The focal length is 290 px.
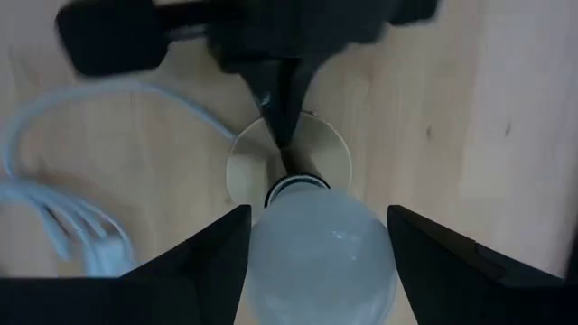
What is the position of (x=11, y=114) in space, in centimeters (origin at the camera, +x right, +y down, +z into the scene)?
(-19.6, -3.5, 20.3)

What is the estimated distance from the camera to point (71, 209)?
22.3cm

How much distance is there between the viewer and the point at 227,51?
0.137 m

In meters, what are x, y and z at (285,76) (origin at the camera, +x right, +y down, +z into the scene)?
(-0.003, -0.049, 0.162)

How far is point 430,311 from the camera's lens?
78mm

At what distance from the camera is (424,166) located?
0.800ft

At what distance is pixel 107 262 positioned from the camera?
0.768 feet

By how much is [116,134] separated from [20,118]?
0.064 metres

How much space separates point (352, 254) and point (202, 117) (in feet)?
0.527

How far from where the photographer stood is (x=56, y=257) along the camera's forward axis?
0.232 metres

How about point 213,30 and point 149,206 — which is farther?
point 149,206

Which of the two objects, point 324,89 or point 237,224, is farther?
point 324,89

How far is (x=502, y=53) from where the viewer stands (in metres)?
0.227

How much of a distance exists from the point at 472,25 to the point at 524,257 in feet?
0.721

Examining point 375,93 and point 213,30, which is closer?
point 213,30

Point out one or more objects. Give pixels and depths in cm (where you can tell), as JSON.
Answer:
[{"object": "bulb", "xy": [321, 248], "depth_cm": 9.8}, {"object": "socket", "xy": [293, 179]}]

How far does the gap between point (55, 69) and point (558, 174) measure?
0.411 meters

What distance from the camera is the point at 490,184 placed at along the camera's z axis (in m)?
0.254
